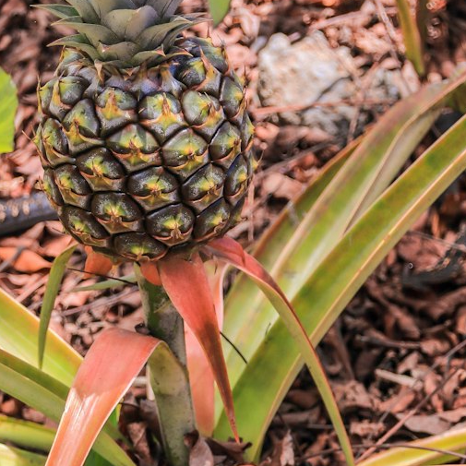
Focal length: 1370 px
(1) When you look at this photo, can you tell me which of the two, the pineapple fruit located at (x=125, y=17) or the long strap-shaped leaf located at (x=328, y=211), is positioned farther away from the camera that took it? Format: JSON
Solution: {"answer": "long strap-shaped leaf"}
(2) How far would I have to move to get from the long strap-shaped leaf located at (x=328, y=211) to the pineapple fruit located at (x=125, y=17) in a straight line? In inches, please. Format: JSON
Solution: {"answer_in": 9.2}
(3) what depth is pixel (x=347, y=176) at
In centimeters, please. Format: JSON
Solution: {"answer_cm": 77.3}
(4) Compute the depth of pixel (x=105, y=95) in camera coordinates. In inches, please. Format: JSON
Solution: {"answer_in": 23.1}
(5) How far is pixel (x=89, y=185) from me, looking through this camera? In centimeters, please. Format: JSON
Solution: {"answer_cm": 59.9}
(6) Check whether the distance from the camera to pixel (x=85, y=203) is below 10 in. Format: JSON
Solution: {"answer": false}
